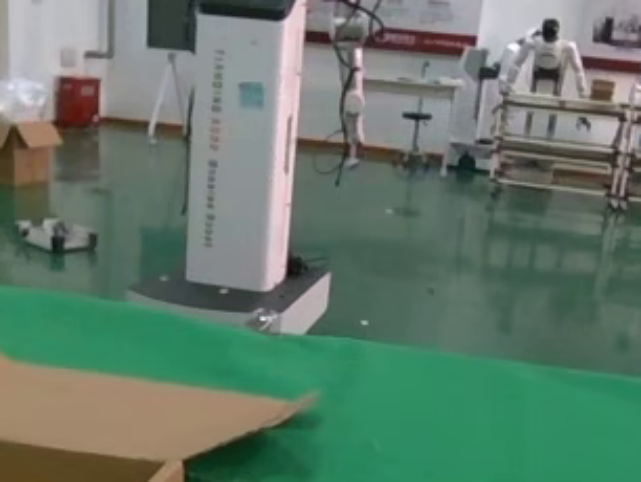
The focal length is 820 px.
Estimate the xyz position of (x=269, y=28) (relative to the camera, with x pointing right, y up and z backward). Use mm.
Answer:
(-147, 618, -2472)

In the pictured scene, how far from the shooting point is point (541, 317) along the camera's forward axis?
353.6 centimetres

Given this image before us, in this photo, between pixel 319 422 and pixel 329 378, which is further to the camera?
pixel 329 378

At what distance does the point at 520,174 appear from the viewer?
6.36 metres

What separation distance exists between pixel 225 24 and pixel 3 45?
498.6cm

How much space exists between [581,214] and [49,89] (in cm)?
439.3

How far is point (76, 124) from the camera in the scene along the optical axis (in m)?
7.10

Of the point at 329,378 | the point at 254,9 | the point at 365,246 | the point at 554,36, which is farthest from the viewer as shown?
the point at 554,36

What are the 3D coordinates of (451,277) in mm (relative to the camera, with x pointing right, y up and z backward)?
(643, -183, -3996)

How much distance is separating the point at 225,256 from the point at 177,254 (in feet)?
4.70

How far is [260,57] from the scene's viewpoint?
98.18 inches

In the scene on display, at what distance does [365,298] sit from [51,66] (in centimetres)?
461.0

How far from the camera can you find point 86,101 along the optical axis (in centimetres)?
702.9

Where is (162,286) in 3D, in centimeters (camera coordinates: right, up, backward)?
(-50.1, -14.8, -265.4)

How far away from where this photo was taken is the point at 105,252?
3973mm

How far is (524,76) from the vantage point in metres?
6.24

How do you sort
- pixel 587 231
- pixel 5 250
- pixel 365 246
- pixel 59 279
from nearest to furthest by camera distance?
1. pixel 59 279
2. pixel 5 250
3. pixel 365 246
4. pixel 587 231

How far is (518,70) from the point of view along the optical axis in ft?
20.25

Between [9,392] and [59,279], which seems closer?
[9,392]

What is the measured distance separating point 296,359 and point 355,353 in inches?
2.36

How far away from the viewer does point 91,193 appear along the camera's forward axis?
5160 mm

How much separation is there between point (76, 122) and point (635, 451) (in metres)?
6.98

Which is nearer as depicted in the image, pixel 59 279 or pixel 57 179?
pixel 59 279
